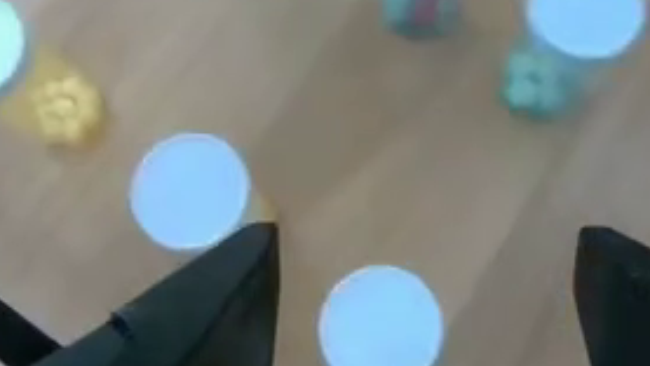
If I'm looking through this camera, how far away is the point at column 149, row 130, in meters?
0.240 m
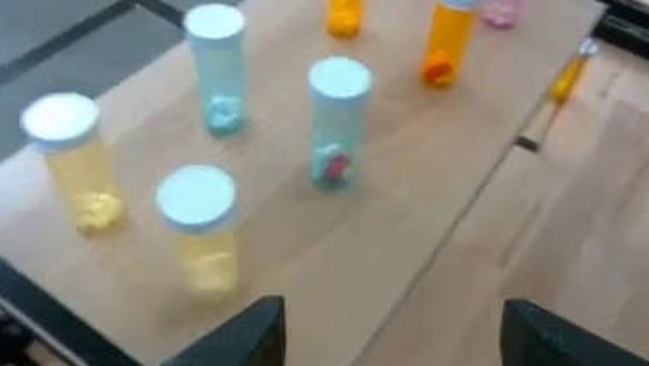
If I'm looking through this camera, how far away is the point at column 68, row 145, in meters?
0.220 m
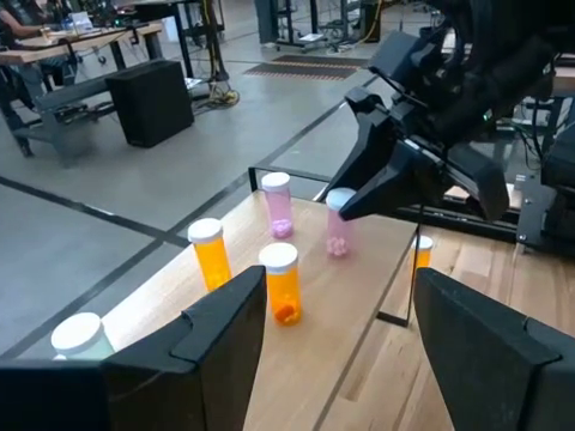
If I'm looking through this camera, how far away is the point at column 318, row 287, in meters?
0.324 m
